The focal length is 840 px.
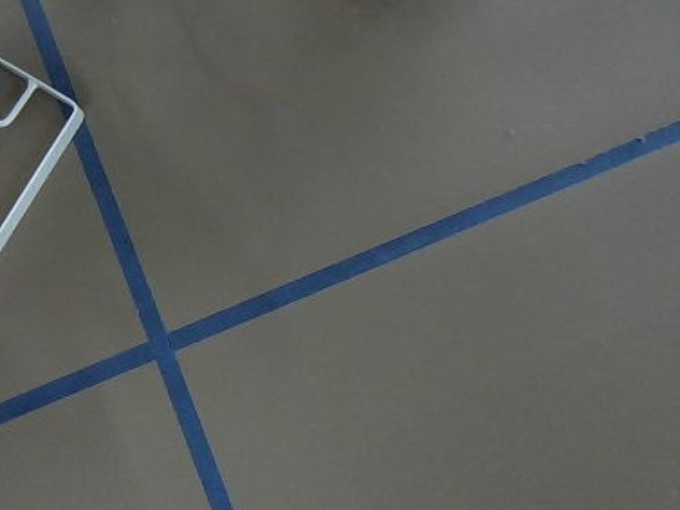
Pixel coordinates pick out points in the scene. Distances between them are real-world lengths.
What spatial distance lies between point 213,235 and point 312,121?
78mm

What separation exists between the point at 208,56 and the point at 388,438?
0.215 metres

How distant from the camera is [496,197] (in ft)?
1.415

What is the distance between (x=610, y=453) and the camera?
41.9 centimetres

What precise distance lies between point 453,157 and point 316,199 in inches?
2.90

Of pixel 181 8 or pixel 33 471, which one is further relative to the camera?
pixel 181 8

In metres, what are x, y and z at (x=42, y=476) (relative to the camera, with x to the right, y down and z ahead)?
(-0.144, 0.108, 0.406)

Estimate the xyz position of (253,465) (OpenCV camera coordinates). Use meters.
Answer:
(-0.042, 0.102, 0.411)

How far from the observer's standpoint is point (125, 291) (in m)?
0.418

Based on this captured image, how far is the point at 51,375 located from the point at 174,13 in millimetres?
198

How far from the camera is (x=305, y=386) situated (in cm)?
41.6

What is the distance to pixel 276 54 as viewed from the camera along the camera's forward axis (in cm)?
43.5

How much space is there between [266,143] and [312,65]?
4.8 cm

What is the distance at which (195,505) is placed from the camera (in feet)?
1.338

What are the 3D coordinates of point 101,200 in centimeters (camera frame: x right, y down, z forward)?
(-12.2, -2.8, 42.3)

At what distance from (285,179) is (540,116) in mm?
135

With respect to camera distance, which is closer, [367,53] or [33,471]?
[33,471]

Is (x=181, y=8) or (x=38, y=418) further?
(x=181, y=8)

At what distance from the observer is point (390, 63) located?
43.7cm

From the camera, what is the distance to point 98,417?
41.1cm

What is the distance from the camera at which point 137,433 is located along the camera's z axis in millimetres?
411
